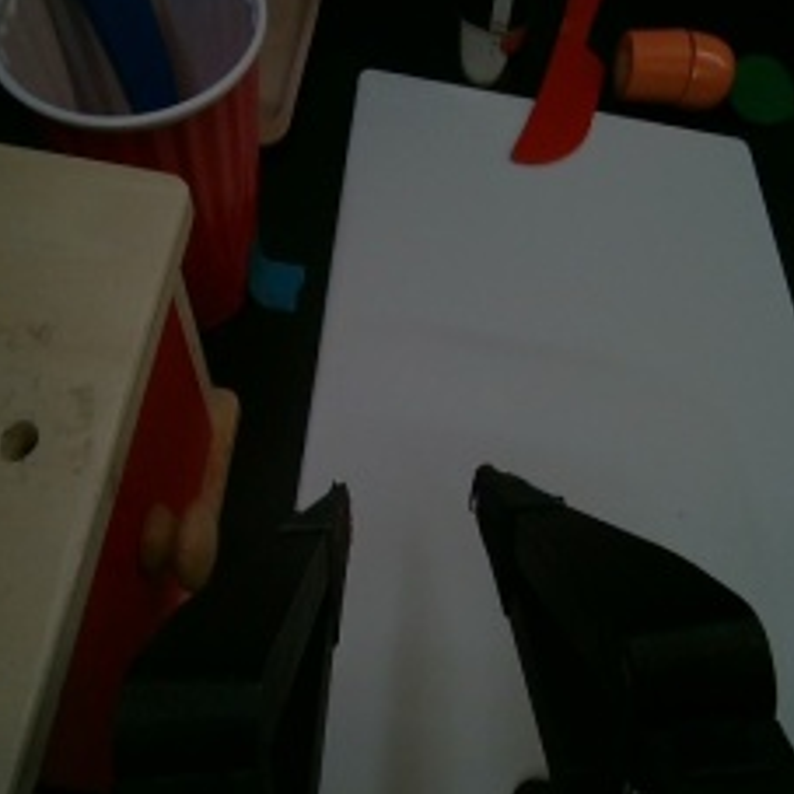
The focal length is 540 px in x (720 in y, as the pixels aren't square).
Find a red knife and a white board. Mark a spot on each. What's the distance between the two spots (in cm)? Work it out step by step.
Red knife: pixel (557, 120), depth ~ 34.5 cm
White board: pixel (613, 327), depth ~ 28.6 cm
Difference in the image plane ~ 10.8 cm
Depth difference = 34.5 - 28.6 = 5.9 cm
Straight-line distance = sqrt(difference in the image plane**2 + depth difference**2) = sqrt(10.8**2 + 5.9**2) = 12.3 cm
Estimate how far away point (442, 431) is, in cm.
25.3
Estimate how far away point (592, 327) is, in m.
0.28
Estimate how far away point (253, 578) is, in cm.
9.4
